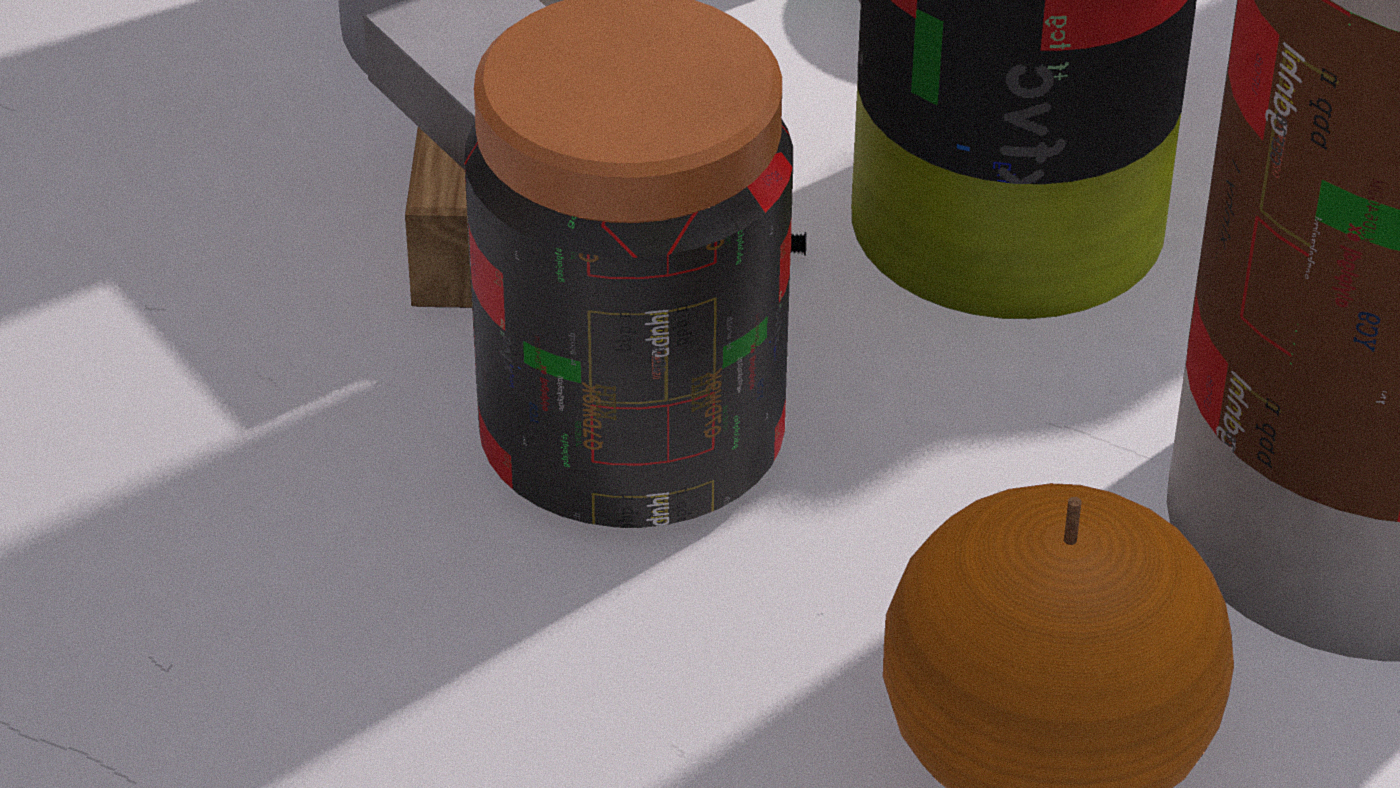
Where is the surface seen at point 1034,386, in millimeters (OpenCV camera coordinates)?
(76, -2, 727)

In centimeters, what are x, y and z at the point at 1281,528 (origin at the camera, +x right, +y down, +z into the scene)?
(11.9, 2.7, 65.2)

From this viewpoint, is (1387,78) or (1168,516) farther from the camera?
(1168,516)

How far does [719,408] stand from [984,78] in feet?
0.322

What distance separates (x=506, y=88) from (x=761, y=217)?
57mm

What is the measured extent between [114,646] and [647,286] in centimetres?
13.6

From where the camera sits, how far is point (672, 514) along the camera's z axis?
2.240ft

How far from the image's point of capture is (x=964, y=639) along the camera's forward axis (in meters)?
0.596

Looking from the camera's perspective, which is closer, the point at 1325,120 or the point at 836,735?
the point at 1325,120

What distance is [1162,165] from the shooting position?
736 mm

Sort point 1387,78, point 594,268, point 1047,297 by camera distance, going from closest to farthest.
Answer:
point 1387,78 → point 594,268 → point 1047,297

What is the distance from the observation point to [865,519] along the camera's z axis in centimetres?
69.5

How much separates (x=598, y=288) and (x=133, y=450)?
0.131m

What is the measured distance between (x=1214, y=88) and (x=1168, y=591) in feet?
0.808

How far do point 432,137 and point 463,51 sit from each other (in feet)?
0.071

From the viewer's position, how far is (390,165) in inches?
30.95

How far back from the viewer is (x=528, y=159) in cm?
62.9

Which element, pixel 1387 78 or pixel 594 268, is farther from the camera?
pixel 594 268

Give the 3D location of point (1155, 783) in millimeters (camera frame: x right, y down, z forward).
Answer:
(86, 73, 603)

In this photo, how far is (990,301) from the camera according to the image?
29.20 inches

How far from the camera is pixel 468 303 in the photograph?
0.744 m

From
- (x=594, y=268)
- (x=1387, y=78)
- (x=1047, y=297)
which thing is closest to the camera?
(x=1387, y=78)

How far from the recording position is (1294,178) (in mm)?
600
